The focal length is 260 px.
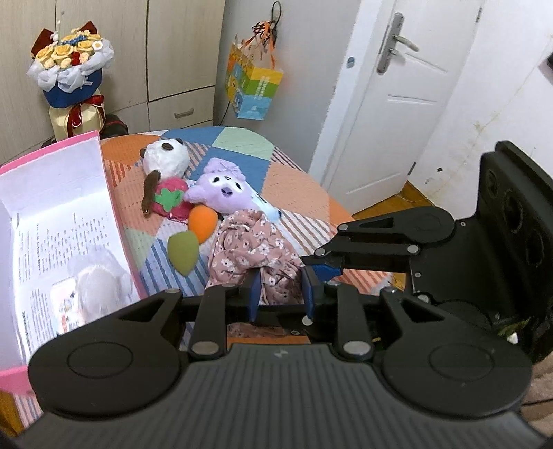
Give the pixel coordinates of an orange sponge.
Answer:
[203, 223]

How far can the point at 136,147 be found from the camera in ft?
1.48

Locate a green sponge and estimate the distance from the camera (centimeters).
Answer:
(183, 250), 28.9 centimeters

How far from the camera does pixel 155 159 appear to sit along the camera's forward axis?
1.107ft

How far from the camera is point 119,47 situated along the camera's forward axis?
0.65m

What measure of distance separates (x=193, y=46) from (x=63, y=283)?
102.4cm

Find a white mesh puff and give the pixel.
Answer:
(99,282)

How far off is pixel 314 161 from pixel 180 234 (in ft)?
2.07

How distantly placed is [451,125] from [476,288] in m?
1.50

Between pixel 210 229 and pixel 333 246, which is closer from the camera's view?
pixel 333 246

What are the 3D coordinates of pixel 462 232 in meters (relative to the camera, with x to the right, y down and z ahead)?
(0.121, 0.013, 0.139)

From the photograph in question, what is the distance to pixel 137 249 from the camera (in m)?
0.30

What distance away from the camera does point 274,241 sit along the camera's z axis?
153mm

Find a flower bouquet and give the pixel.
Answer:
[71,74]

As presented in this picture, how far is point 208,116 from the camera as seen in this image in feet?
3.95

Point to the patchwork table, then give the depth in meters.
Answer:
[301,188], 0.458 meters

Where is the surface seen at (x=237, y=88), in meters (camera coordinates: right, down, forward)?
(-0.141, -0.424, 0.801)

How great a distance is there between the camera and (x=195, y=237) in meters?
0.31

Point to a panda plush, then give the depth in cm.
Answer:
(166, 159), 34.3 cm

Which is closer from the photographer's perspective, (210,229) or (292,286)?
(292,286)

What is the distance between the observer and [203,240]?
0.33 metres

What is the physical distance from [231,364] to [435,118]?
1548 millimetres

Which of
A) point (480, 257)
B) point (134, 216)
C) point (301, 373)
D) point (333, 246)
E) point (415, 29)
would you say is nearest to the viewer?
point (301, 373)
